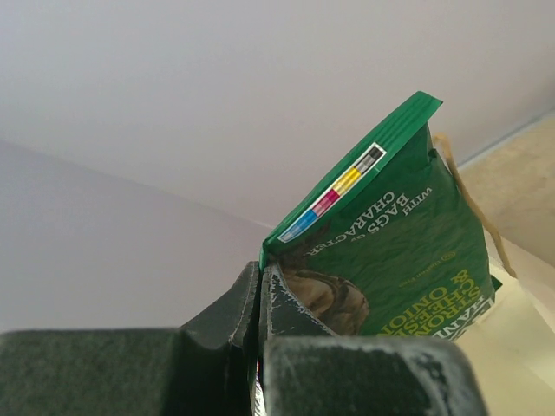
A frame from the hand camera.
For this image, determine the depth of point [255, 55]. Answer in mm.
366
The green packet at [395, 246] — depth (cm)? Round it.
16
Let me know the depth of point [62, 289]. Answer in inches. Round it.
15
